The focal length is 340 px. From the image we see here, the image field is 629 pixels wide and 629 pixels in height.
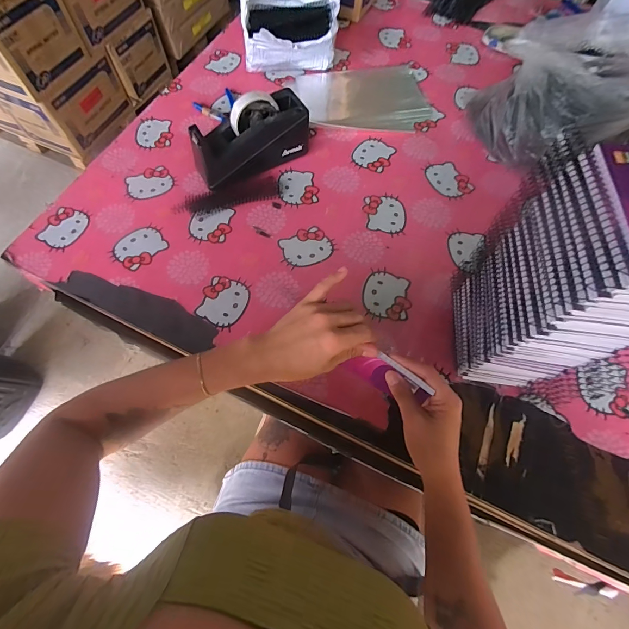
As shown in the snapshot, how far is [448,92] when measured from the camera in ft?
2.46

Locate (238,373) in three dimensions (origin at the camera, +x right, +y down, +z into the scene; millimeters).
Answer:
(-82, 62, 366)

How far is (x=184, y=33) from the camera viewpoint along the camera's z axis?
2004mm

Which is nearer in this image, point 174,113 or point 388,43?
point 174,113

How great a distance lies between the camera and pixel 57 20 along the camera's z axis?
1367 millimetres

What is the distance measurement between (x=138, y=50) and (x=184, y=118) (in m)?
1.62

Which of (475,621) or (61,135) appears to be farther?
(61,135)

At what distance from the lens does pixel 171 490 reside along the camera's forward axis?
1.24 m

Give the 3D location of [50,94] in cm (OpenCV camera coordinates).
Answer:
(-116.2, -96.8, 142.5)

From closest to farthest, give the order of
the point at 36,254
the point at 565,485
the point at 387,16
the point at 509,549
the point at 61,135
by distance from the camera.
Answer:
the point at 565,485
the point at 36,254
the point at 387,16
the point at 509,549
the point at 61,135

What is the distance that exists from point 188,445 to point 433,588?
1.09 meters

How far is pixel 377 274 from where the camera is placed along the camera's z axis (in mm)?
559

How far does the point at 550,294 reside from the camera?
12.52 inches

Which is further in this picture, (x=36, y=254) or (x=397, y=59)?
(x=397, y=59)

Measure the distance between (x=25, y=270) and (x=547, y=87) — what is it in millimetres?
881

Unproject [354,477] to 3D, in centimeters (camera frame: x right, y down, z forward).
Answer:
(7.1, 29.6, 64.4)

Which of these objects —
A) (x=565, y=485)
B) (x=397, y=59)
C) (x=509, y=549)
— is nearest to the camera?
(x=565, y=485)

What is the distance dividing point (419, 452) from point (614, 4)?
1.00 metres

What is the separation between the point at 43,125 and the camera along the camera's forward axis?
153.8 cm

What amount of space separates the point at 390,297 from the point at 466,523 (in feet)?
0.99

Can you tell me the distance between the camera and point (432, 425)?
365 mm

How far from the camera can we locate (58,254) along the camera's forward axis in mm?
549

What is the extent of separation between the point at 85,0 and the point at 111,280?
175.3cm
